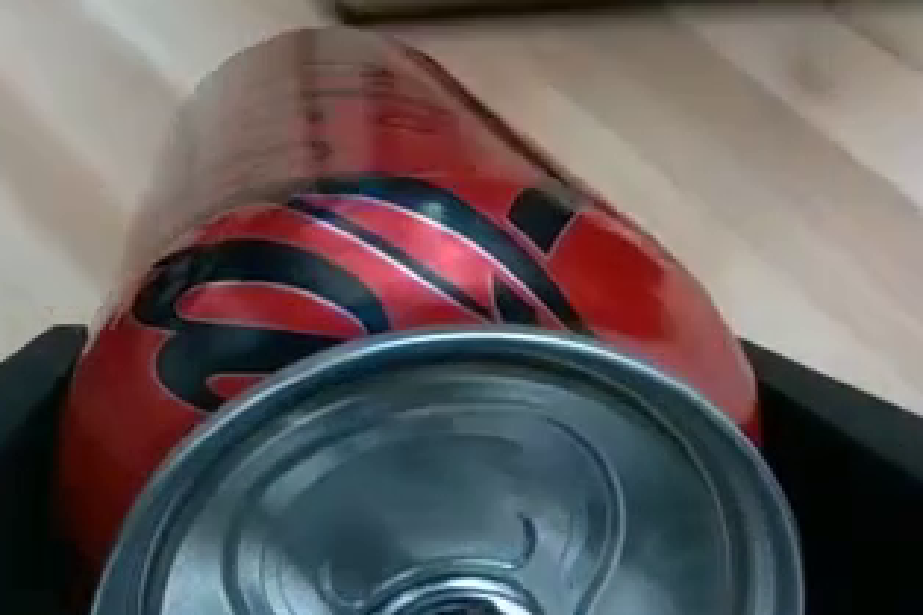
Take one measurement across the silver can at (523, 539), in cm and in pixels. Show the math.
Actual span ≈ 5.2 cm
Opposite edges: (121, 539), (795, 539)
Span in pixels = 795 − 121 = 674 px
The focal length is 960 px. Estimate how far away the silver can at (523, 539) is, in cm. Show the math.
Depth = focal length × actual span / span in pixels = 960 × 5.2 / 674 = 7.4 cm
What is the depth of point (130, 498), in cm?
7.2
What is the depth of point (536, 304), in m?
0.072
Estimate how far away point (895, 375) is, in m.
0.284
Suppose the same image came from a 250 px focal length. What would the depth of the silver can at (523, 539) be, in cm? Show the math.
Depth = focal length × actual span / span in pixels = 250 × 5.2 / 674 = 1.9 cm
